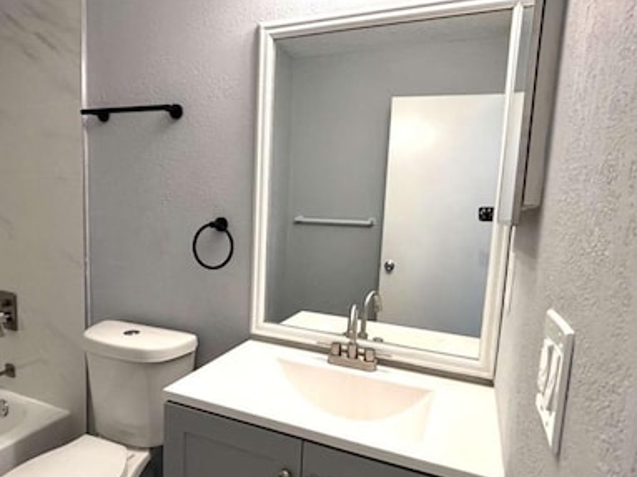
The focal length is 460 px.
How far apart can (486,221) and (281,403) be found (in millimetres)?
760

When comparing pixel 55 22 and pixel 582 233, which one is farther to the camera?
pixel 55 22

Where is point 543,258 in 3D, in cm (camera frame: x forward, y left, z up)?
(69, -32, -3)

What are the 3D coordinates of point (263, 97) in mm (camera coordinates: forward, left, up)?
(1486, 185, 455)

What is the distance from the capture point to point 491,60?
4.29 ft

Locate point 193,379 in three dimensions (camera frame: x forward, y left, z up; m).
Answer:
(1.21, 0.35, -0.39)

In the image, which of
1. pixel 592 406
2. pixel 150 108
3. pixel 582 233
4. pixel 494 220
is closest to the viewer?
pixel 592 406

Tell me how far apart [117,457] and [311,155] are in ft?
3.93

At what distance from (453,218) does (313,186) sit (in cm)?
44

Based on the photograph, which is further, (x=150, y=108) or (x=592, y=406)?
(x=150, y=108)

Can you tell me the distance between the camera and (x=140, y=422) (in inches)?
59.8

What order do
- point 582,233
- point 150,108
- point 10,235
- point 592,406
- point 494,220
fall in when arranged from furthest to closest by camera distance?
point 10,235
point 150,108
point 494,220
point 582,233
point 592,406

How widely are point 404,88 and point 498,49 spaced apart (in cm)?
25

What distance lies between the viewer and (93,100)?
5.66 feet

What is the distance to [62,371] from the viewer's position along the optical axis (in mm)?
1859

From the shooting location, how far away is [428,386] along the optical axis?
1.29 meters

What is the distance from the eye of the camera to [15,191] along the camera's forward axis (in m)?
1.87

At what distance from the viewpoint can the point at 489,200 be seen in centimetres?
133

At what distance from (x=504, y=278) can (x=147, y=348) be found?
113cm

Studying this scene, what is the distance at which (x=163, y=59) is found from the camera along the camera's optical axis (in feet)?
5.31

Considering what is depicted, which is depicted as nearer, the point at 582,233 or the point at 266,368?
the point at 582,233

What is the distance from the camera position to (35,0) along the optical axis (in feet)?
5.77

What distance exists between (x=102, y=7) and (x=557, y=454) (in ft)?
6.37
